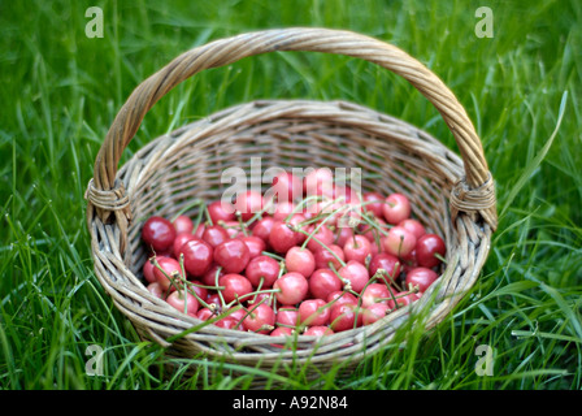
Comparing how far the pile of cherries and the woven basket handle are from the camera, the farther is the pile of cherries.
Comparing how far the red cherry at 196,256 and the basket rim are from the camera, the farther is the red cherry.
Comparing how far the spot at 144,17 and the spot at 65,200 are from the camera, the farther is the spot at 144,17.
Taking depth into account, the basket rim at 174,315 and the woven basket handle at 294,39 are 6.5 in apart.
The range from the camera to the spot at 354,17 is 32.1 in.
